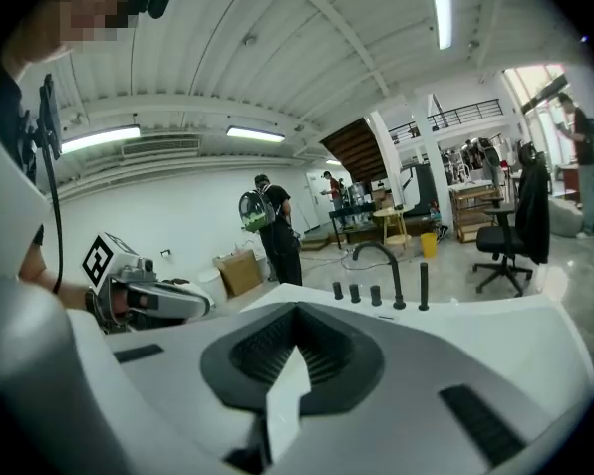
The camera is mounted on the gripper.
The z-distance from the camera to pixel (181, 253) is 168.5 centimetres.
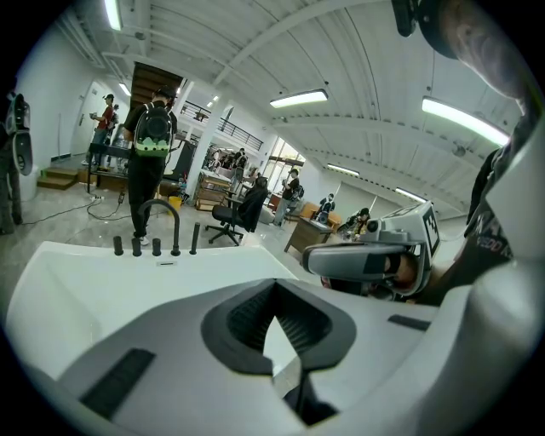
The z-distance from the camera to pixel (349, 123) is 120.0 centimetres.
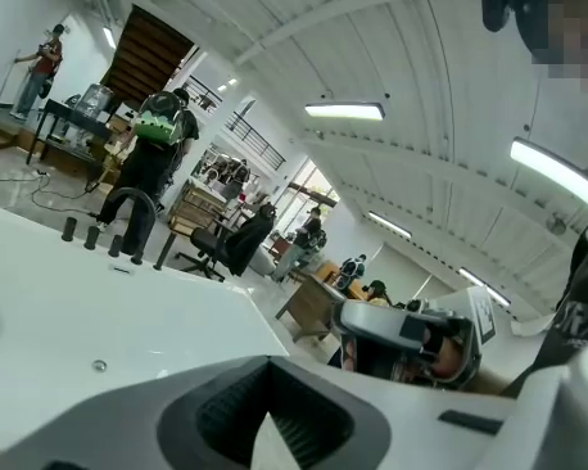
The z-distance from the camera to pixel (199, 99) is 398.7 centimetres.
